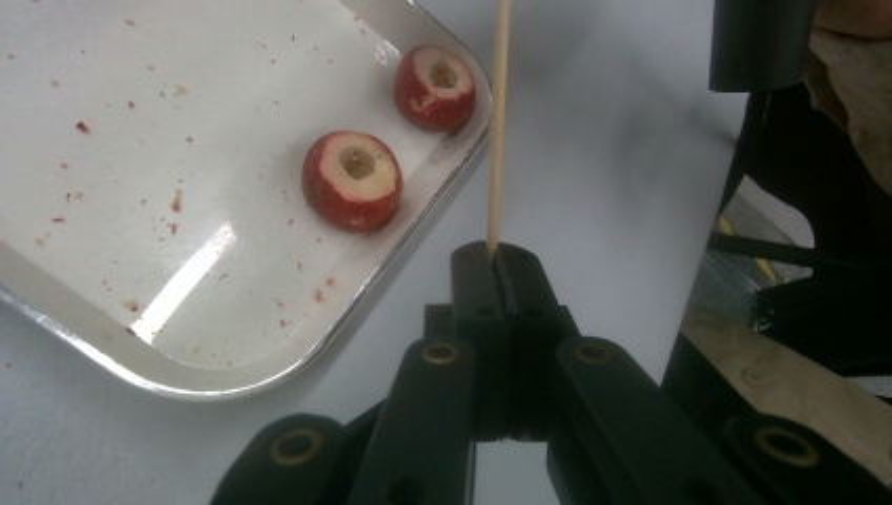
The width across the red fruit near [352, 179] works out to 29 millimetres.
